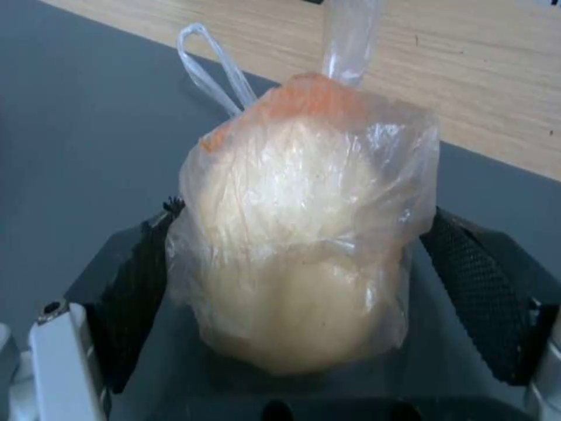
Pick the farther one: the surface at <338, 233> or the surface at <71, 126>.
The surface at <71, 126>.

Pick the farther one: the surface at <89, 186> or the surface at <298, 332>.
The surface at <89, 186>.

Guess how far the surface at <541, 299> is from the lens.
7.0 cm.

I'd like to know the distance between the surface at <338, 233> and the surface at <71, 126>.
16.1 cm.

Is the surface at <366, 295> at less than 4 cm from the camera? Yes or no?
No.

